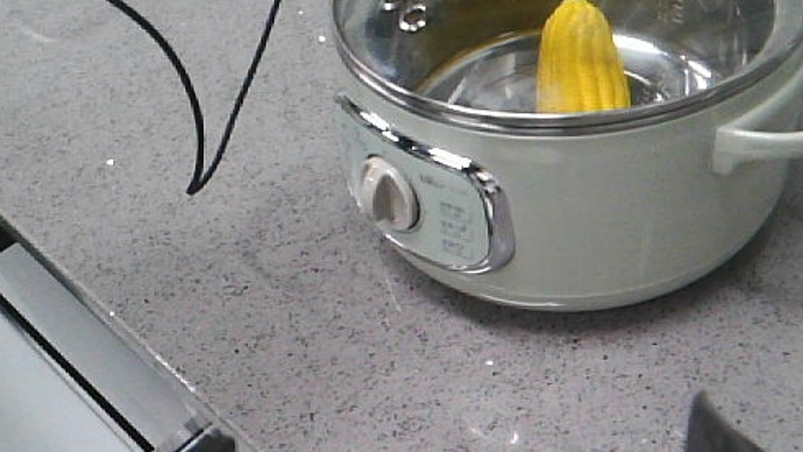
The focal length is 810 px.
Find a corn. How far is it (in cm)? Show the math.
Position in the image: (582, 79)
Opposite edges: (539, 54), (616, 54)
Span in the image = 616 − 539 = 77 px
True span ≈ 4.3 cm
Distance from the camera = focal length × true span ÷ span in the image = 810 × 4.3 ÷ 77 = 45.2 cm
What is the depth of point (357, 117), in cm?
38.8
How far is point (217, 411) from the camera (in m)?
0.422
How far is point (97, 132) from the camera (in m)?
0.603
